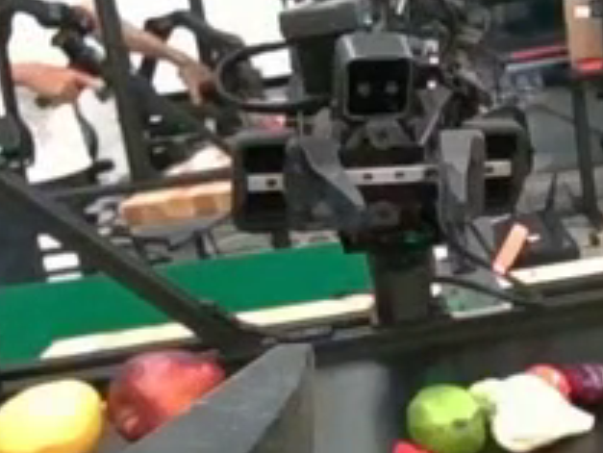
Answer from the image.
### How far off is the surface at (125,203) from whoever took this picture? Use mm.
1946 mm

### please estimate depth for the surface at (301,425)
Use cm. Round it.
10 cm

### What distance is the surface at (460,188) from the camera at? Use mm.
547 mm

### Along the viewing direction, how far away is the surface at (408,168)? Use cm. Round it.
60 cm

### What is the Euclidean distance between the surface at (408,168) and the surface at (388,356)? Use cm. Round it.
21 cm

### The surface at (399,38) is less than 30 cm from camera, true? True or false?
false

